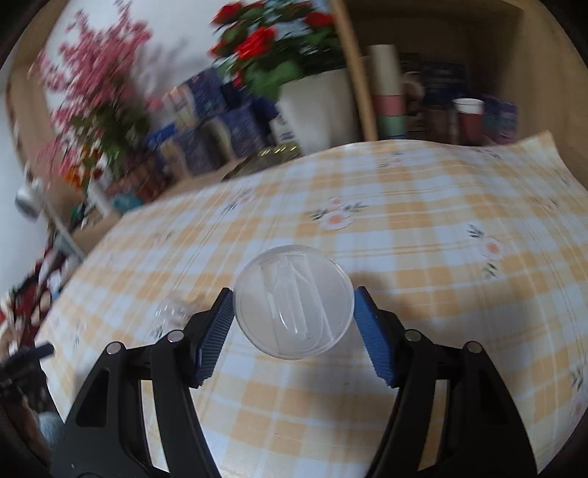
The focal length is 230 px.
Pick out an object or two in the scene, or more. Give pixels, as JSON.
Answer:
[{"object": "transparent cup", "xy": [294, 302]}]

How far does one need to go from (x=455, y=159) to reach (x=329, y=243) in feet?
0.901

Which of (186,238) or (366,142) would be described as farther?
(366,142)

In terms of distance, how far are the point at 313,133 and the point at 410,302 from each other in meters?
0.372

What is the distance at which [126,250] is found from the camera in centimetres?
37.9

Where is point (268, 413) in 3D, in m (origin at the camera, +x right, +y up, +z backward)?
(-0.017, -0.119, -0.116)

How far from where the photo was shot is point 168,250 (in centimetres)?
31.9

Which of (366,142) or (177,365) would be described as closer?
(177,365)

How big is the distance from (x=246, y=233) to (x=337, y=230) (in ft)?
0.390

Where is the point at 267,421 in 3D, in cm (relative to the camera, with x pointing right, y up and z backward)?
(-1.8, -12.3, -11.1)

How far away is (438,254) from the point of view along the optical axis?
0.176m

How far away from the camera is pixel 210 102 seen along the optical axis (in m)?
0.570

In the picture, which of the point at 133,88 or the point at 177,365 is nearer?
the point at 177,365

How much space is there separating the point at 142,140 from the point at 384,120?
3.205 feet

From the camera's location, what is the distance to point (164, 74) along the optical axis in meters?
0.660

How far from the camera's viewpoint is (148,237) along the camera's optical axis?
1.273 ft

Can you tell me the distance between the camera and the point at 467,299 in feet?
0.437

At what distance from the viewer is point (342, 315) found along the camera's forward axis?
0.377 feet
